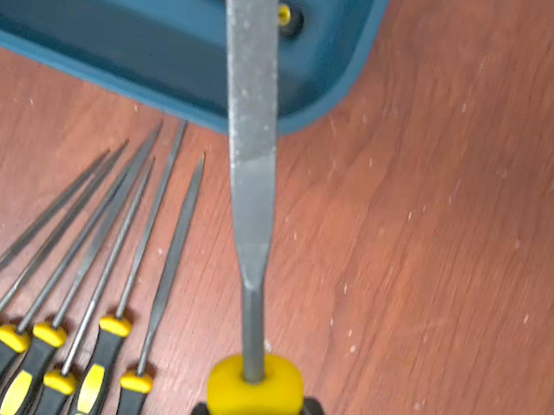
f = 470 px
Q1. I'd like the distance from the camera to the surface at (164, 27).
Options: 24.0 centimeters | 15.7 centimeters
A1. 24.0 centimeters

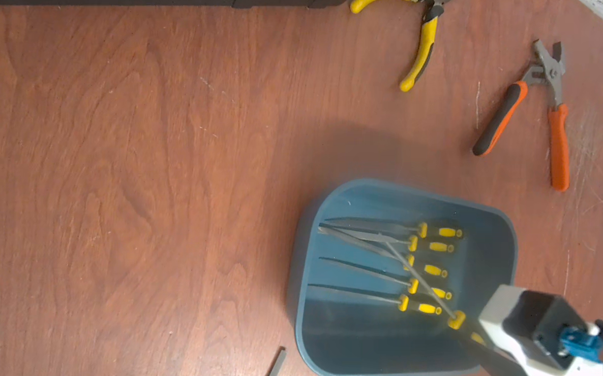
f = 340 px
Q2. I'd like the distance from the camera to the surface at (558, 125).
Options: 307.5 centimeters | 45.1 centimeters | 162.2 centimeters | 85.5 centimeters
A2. 45.1 centimeters

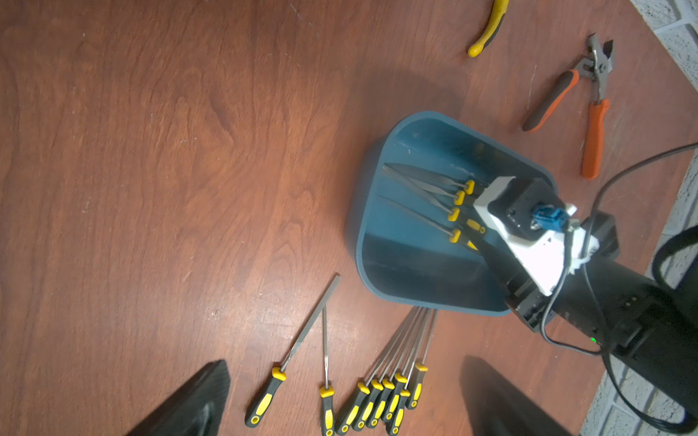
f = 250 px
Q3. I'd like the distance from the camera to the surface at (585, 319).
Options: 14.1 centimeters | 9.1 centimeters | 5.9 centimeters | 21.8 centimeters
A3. 21.8 centimeters

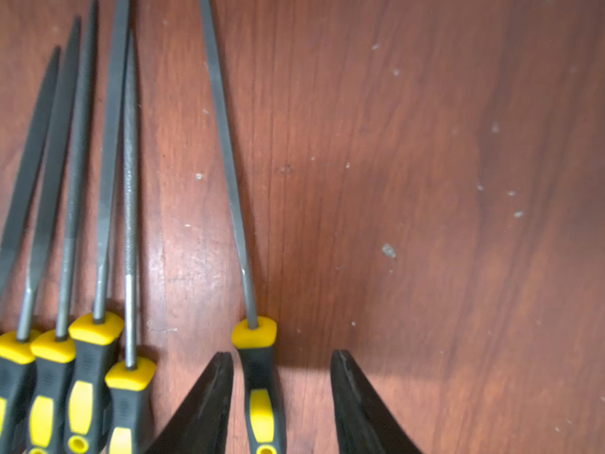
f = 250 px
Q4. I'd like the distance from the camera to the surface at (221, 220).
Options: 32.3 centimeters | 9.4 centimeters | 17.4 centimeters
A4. 9.4 centimeters

